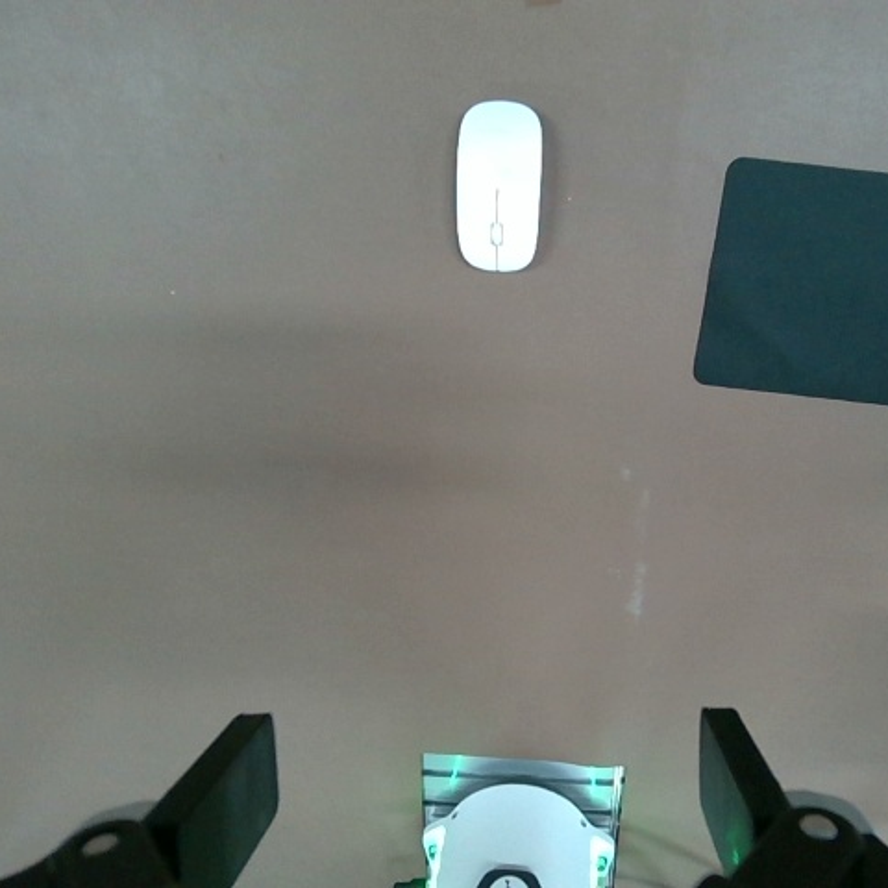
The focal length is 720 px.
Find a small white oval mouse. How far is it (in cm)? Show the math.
Pixel: (500, 143)
Edge pixels: (499, 100), (499, 271)
Size in the image = 271 - 100 = 171 px
True size ≈ 11.2 cm
Depth = focal length × true size / size in the image = 720 × 11.2 / 171 = 47.2 cm
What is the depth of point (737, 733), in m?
0.14
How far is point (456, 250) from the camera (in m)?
0.53
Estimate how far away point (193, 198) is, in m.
0.52
